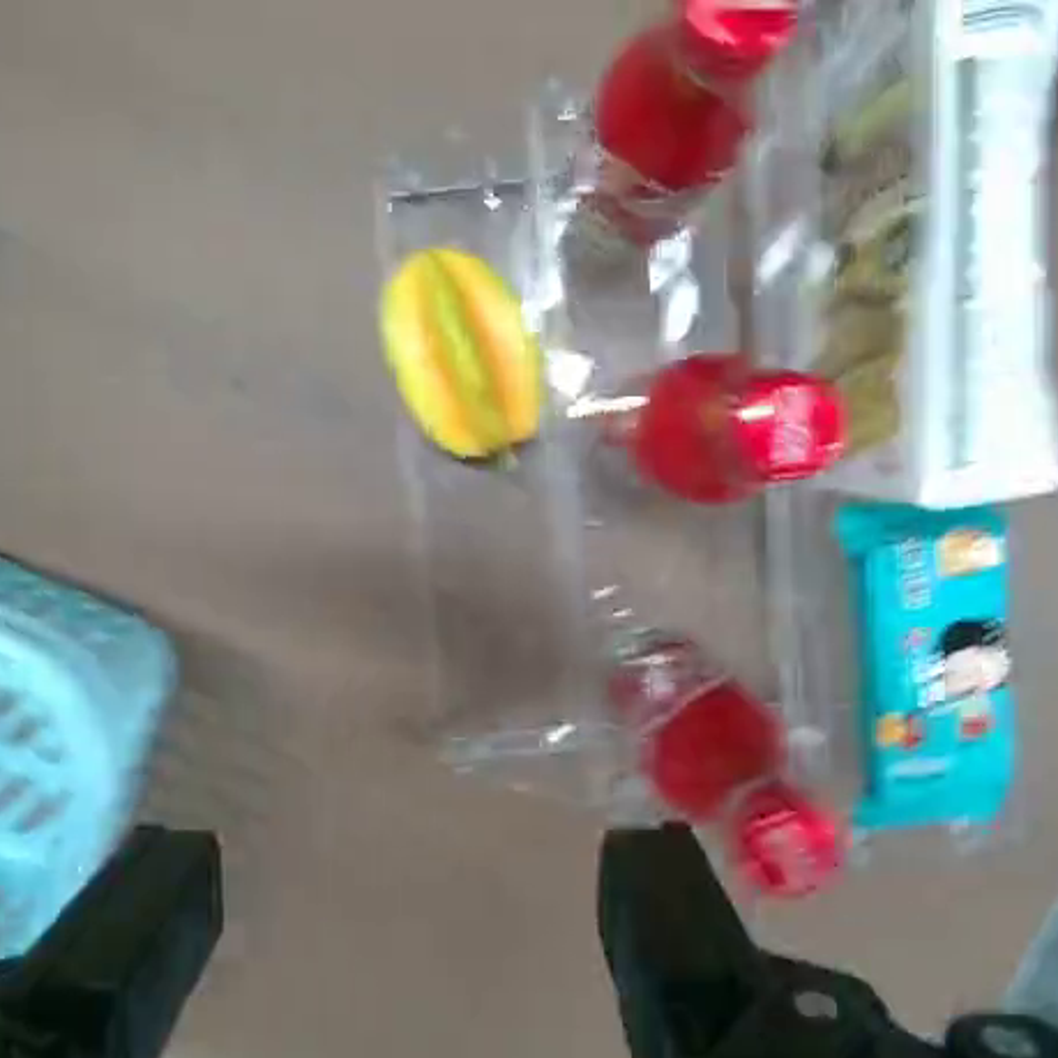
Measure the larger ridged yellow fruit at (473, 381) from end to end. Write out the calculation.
True size ≈ 10.3 cm
Endpoints: (419, 252), (503, 451)
Size in pixels = √((503 − 419)² + (451 − 252)²) = 216 px
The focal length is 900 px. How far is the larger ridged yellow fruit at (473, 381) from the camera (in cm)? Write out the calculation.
Depth = focal length × true size / size in pixels = 900 × 10.3 / 216 = 42.9 cm
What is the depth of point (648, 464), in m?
0.30
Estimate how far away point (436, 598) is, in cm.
49.3
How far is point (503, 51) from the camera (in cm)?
45.7
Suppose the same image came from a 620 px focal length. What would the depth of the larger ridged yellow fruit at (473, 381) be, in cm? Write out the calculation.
Depth = focal length × true size / size in pixels = 620 × 10.3 / 216 = 29.6 cm
